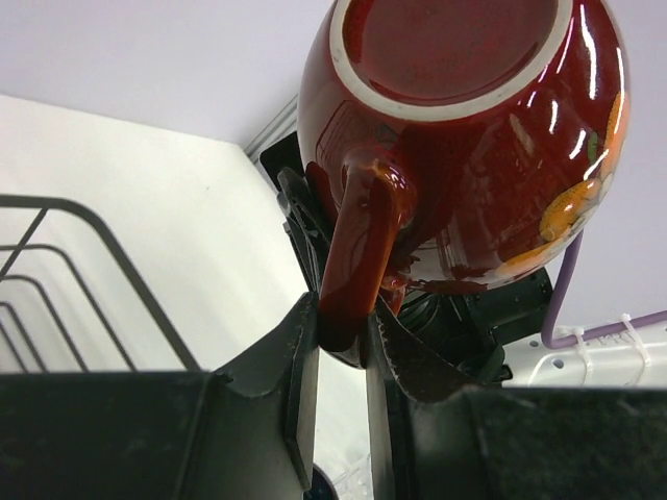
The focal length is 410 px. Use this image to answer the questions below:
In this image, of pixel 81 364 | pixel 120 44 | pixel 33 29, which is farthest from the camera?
pixel 120 44

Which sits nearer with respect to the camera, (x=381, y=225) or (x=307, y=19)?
(x=381, y=225)

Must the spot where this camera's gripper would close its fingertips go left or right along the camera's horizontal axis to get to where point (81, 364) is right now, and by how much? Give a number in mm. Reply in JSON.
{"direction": "left", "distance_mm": 201}

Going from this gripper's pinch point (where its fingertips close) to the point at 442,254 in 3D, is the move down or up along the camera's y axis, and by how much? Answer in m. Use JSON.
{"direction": "up", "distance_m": 0.018}

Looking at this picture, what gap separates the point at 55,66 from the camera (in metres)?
0.438

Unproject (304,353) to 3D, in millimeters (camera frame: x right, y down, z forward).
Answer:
(-7, 23, 89)

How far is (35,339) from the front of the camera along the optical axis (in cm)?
29.9

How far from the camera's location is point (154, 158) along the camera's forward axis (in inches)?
22.32

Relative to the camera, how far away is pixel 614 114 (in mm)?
104

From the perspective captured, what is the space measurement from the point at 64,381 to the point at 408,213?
3.50 inches

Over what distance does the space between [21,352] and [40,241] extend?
10.9 cm

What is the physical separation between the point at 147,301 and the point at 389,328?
20.8 cm

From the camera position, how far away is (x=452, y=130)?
0.101 metres

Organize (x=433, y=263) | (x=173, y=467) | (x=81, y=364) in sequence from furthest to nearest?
(x=81, y=364) → (x=433, y=263) → (x=173, y=467)

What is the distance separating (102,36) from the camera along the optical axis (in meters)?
0.445

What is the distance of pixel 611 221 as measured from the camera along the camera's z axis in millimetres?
681

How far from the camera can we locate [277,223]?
0.744 meters

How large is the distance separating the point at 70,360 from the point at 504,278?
323 mm

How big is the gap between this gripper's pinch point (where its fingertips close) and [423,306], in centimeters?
10.4

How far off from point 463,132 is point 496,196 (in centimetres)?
1.9

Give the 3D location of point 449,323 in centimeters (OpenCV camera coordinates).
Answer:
(7.5, 4.9, 27.5)

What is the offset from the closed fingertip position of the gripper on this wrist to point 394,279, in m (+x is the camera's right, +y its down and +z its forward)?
(0.017, -0.010, -0.017)

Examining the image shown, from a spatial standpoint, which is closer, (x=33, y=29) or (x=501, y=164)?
(x=501, y=164)

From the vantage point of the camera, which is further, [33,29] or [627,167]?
[627,167]

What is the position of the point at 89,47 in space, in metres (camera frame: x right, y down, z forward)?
(-0.276, -0.225, 0.445)

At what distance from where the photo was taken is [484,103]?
3.89 inches

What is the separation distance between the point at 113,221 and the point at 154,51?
230mm
